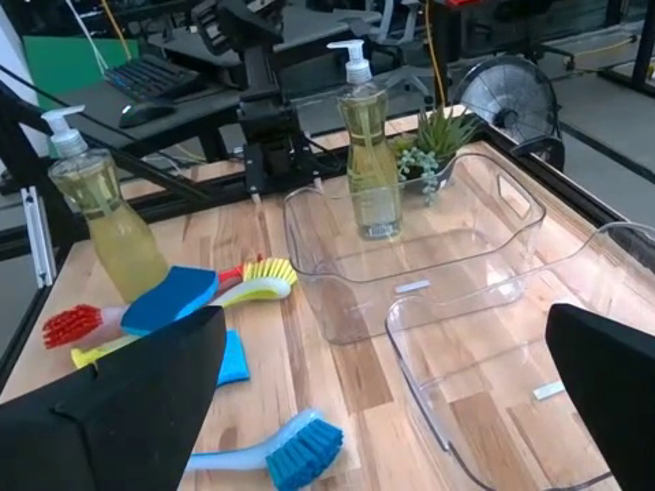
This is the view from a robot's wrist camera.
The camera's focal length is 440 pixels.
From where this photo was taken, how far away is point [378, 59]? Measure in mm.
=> 3506
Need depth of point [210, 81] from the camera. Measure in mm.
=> 1090
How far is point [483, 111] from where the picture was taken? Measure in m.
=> 2.033
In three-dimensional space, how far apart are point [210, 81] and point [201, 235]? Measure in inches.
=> 22.2
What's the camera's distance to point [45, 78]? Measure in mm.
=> 3091
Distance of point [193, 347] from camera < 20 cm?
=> yes
